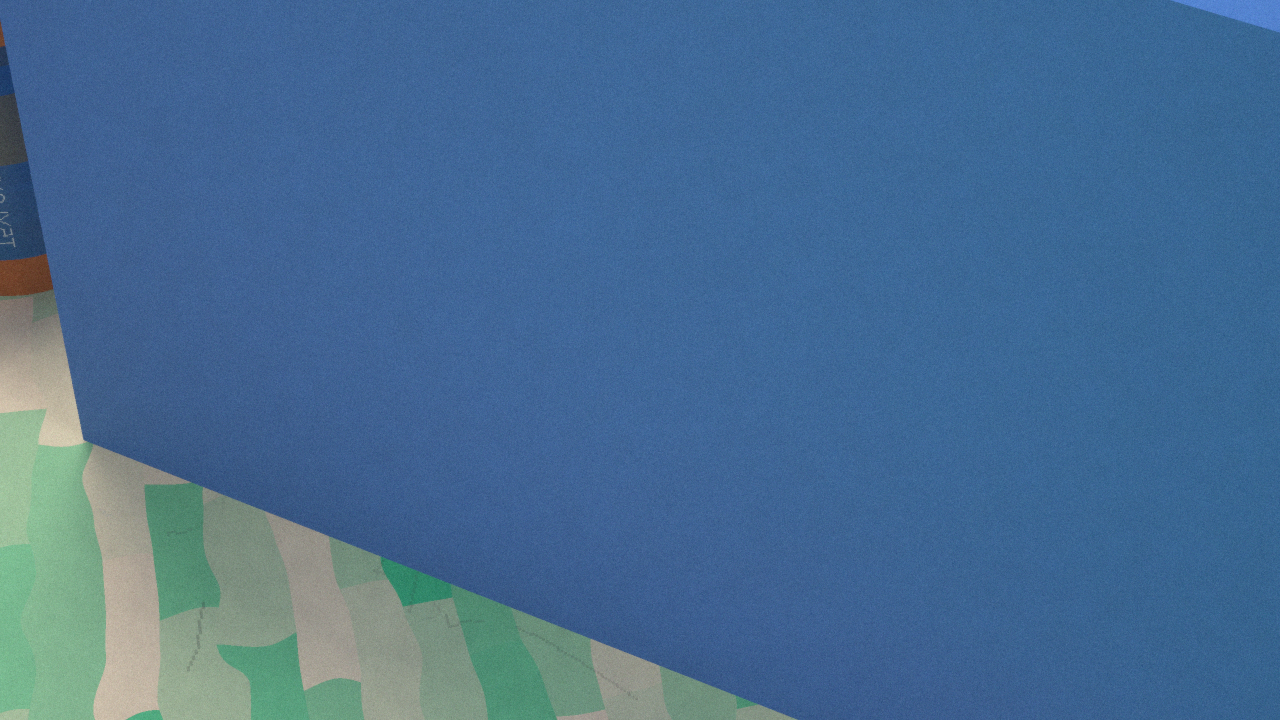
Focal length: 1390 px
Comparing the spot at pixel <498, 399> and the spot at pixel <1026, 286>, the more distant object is the spot at pixel <498, 399>.
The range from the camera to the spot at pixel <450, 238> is 12.0 inches.
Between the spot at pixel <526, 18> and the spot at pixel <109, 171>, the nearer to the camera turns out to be the spot at pixel <526, 18>.
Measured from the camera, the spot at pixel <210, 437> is 15.1 inches away.
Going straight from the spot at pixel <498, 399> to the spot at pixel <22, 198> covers 7.3 inches.
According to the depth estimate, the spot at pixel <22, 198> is 16.6 inches from the camera.
